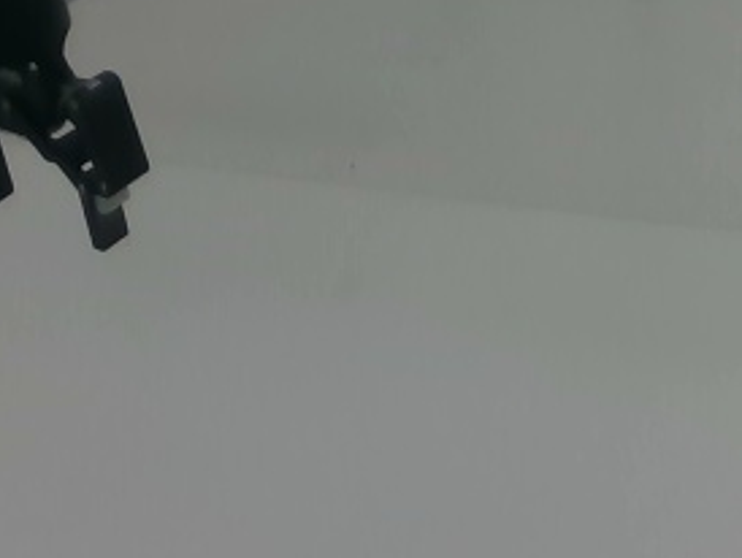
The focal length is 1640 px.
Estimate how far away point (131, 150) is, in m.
0.851
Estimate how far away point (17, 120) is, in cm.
85.1
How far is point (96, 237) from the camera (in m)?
0.882
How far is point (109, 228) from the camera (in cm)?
87.7
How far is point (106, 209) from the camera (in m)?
0.872
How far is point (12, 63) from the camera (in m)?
0.823
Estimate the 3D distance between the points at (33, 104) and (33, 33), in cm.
4.1
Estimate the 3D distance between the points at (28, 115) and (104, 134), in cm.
4.6
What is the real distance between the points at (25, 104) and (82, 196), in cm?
5.6
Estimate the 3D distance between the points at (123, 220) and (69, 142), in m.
0.053
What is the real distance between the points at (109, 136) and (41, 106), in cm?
4.0
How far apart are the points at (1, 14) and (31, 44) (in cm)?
2.3
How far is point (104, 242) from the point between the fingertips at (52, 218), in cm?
5.0
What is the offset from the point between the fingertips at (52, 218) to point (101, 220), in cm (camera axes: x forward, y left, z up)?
-4.2, -3.5, -0.3
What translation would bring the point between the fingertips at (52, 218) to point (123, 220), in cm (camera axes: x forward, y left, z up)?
-3.5, -4.6, -0.3
